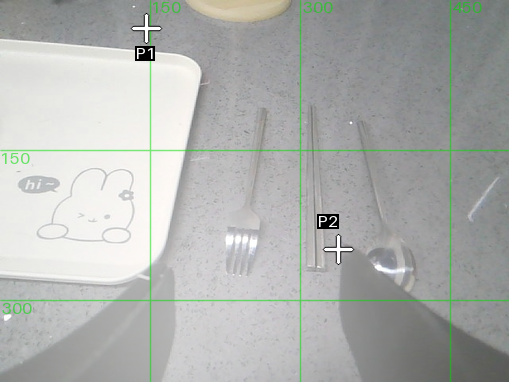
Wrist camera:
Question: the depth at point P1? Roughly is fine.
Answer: That's 0.48 meters.

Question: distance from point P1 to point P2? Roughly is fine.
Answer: Somewhere around 0.35 meters.

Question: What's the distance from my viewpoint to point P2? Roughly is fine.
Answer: Its depth is about 0.30 meters.

